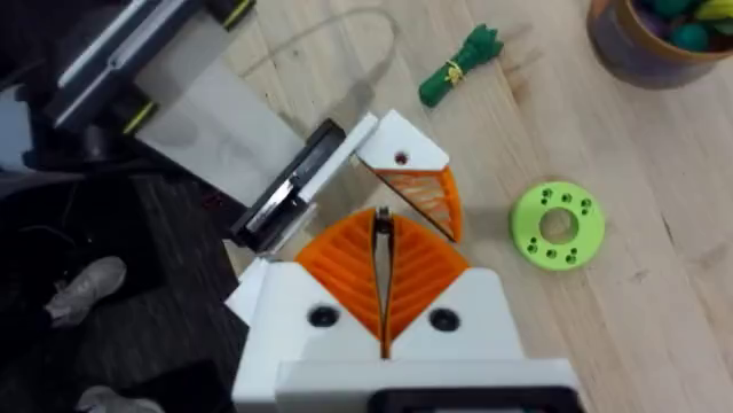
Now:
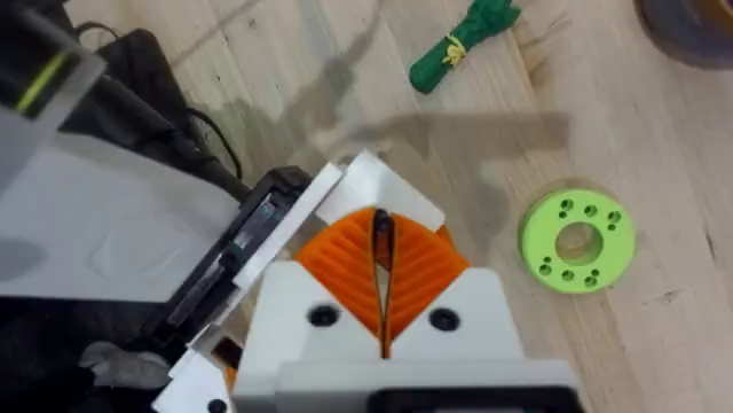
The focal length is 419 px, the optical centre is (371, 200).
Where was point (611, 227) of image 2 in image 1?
[584, 212]
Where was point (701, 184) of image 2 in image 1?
[655, 180]
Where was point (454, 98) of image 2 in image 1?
[454, 112]
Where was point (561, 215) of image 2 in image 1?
[543, 202]
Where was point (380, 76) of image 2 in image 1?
[396, 94]
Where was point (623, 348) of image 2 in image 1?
[604, 324]
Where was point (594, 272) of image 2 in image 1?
[573, 251]
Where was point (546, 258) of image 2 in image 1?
[533, 239]
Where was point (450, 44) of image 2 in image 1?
[450, 66]
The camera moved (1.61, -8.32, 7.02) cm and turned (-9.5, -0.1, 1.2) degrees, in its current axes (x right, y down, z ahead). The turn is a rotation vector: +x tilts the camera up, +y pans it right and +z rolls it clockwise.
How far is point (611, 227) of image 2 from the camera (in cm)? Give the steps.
Match in image 1: (584, 212)
Lens distortion: small
With the camera's turn undone = (584, 212) rotated by (9.5, 0.1, -1.2) degrees = (587, 138)
Shift in y = 138 − 227 = -89 px
Pixels from centre = 138 − 200 = -62 px
Depth = (focal length × move down − pixels from centre × move ahead) / shift = (419 × (-8.32) − (-62) × 7.02) / (-89) = (-3486.08 − (-435.24)) / (-89) = -3050.84 / (-89) = 34.3 cm
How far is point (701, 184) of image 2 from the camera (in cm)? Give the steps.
Match in image 1: (655, 180)
Lens distortion: small
With the camera's turn undone = (655, 180) rotated by (9.5, 0.1, -1.2) degrees = (661, 103)
Shift in y = 103 − 184 = -81 px
Pixels from centre = 103 − 200 = -97 px
Depth = (focal length × move down − pixels from centre × move ahead) / shift = (419 × (-8.32) − (-97) × 7.02) / (-81) = (-3486.08 − (-680.94)) / (-81) = -2805.14 / (-81) = 34.6 cm
